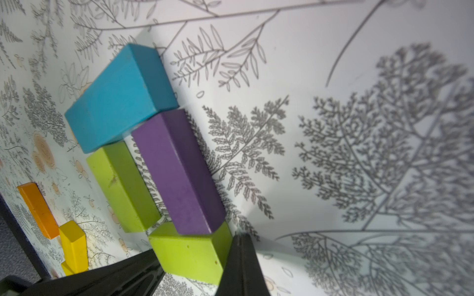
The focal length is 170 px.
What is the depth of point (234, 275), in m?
0.065
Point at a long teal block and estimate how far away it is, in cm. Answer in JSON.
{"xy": [130, 93], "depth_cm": 7.8}
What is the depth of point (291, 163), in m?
0.070
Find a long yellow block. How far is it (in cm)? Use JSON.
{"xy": [73, 235], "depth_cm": 21.1}
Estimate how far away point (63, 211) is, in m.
0.232
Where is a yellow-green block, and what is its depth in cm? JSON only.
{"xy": [111, 162], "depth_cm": 10.7}
